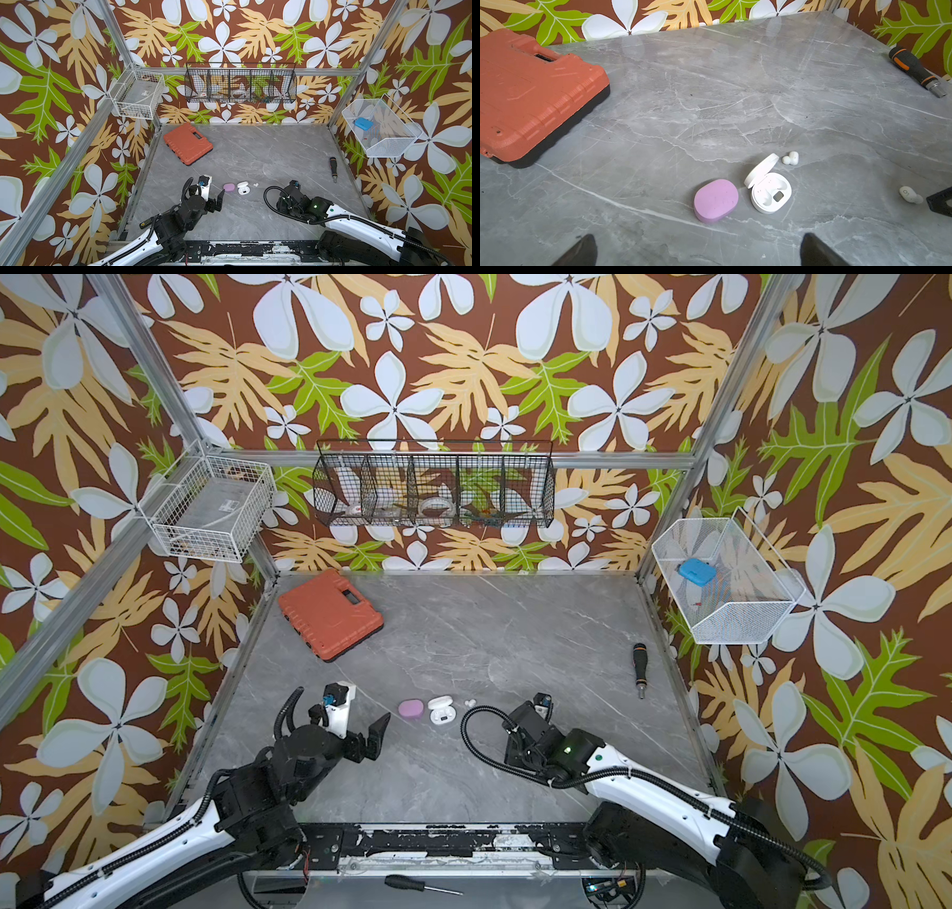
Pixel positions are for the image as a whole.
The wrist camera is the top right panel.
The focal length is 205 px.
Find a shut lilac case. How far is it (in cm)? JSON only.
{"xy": [716, 200], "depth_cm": 25.3}
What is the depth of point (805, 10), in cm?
74.5
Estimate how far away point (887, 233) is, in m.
0.268
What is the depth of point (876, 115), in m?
0.407
